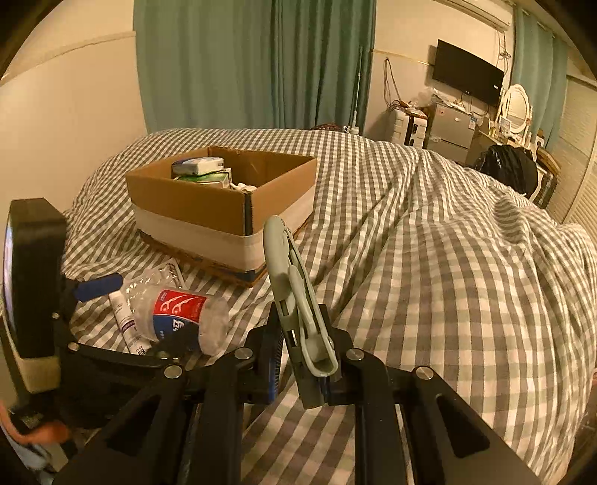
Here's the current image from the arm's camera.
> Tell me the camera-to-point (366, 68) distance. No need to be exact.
Around 1484 mm.
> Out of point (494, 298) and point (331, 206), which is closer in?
Point (494, 298).
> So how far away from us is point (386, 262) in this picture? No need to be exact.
Around 216 mm.
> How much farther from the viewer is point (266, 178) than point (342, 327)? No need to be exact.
Around 189 mm.
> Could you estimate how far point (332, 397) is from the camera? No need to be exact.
Around 62 mm.
